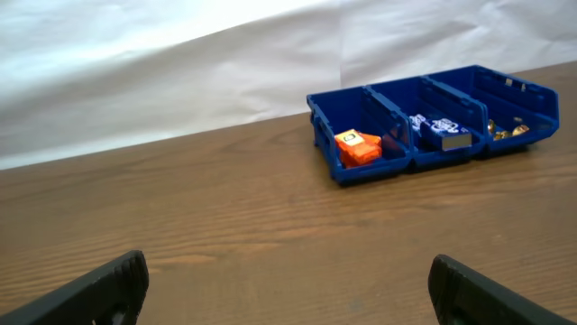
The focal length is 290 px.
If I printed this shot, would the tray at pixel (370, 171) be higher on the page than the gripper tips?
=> yes
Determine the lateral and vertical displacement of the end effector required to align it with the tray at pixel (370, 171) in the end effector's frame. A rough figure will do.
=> right: 10 cm and down: 11 cm
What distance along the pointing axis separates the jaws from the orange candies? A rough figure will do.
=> 30 cm
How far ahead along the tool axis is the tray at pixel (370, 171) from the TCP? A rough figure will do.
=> 27 cm
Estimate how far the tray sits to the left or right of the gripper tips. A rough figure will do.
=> right: 10 cm
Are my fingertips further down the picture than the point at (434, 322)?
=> no
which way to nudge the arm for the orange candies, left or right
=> right
